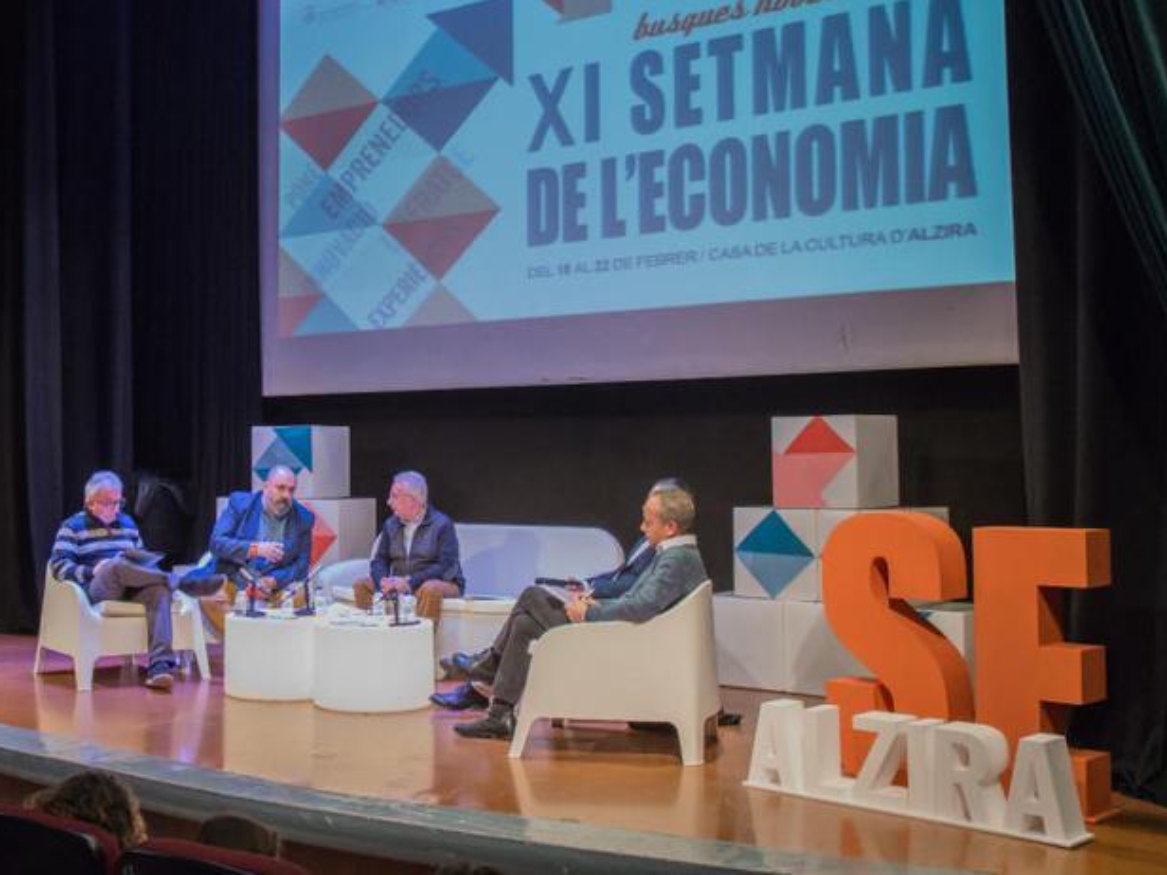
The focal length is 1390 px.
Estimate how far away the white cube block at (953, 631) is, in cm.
480.5
